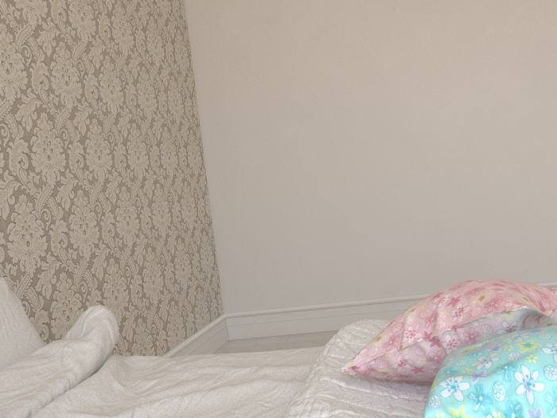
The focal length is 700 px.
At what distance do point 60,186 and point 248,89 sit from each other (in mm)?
1694

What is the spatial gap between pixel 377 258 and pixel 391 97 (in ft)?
2.98

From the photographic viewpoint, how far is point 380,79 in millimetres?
3883

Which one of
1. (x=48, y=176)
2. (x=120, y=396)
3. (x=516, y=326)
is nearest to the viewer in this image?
(x=516, y=326)

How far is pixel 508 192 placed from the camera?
376 cm

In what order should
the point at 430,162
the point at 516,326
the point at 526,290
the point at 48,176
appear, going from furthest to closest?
the point at 430,162 → the point at 48,176 → the point at 526,290 → the point at 516,326

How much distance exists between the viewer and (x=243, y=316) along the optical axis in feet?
13.6

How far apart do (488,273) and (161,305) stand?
176 centimetres

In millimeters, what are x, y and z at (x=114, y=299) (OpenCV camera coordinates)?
(-664, 364, 2925)

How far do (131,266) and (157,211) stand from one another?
1.31ft

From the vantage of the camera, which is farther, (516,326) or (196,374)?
(196,374)

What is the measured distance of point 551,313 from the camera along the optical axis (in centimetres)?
109

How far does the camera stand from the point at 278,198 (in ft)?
13.3

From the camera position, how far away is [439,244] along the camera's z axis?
3.87 m

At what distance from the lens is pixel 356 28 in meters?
3.90

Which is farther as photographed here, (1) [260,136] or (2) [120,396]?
(1) [260,136]

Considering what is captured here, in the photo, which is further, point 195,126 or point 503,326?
point 195,126

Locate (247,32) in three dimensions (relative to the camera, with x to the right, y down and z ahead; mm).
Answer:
(-179, -1029, 4043)

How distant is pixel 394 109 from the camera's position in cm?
388

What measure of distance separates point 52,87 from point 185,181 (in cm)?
128

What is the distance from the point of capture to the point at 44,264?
2471 millimetres

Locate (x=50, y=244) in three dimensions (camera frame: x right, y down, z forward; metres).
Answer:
(-0.80, 0.12, 2.52)

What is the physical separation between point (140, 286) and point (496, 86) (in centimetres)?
213
